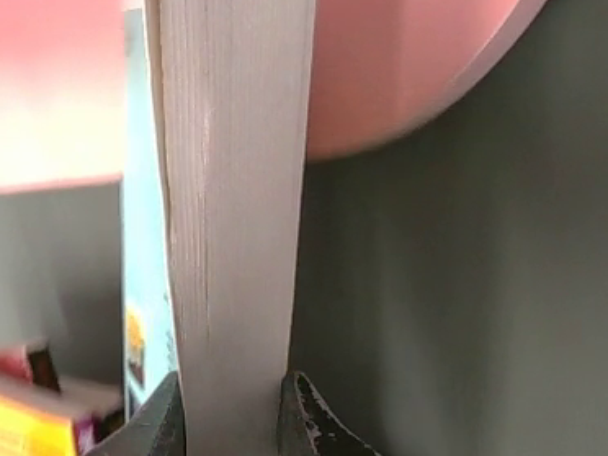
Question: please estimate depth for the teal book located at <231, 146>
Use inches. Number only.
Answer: 4.8

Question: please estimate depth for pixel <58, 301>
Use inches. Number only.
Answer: 15.2

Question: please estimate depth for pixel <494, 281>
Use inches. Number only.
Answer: 7.7

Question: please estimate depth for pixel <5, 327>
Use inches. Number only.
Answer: 17.7

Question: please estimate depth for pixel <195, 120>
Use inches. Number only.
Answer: 4.6

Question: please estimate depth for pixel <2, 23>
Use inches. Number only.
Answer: 11.9

